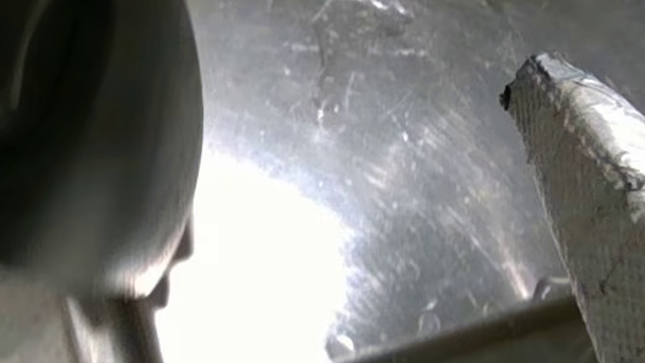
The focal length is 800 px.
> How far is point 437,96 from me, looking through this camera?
Approximately 533 mm
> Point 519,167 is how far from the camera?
Approximately 535 mm
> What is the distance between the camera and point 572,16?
Approximately 557 mm
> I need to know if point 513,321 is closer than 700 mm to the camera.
Yes
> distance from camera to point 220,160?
Approximately 493 mm
